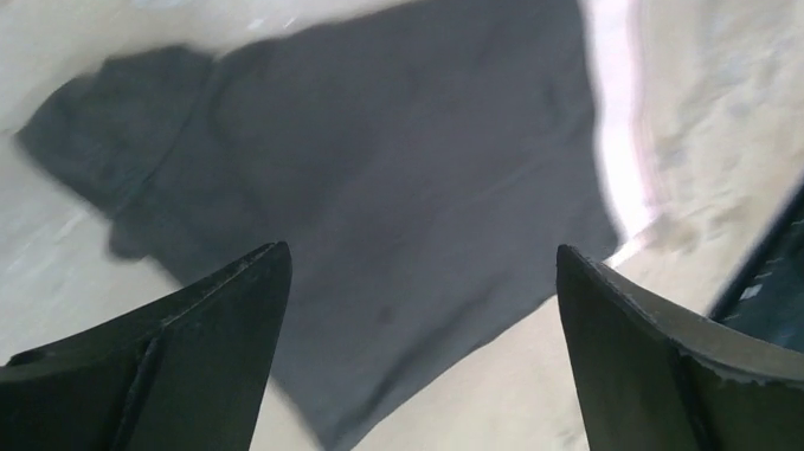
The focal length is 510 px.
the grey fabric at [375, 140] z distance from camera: 21.7 centimetres.
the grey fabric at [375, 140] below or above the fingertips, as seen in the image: Above.
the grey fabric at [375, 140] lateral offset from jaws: 2.3 centimetres to the left.
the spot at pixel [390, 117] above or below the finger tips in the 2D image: Above.
